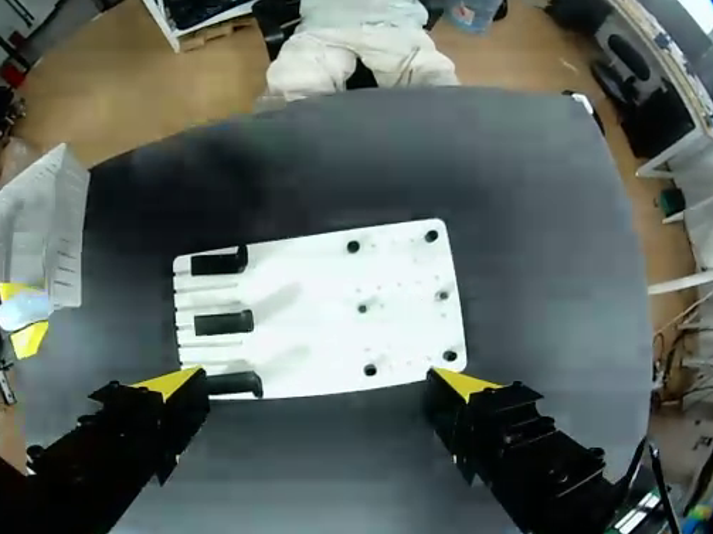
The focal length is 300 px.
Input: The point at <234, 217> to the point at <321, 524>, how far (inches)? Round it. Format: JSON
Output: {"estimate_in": 15}
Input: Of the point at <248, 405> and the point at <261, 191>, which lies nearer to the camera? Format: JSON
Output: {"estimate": "point at <248, 405>"}
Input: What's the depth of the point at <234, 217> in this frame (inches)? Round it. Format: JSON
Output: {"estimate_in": 12}
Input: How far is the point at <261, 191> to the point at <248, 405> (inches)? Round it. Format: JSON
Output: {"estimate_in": 9}
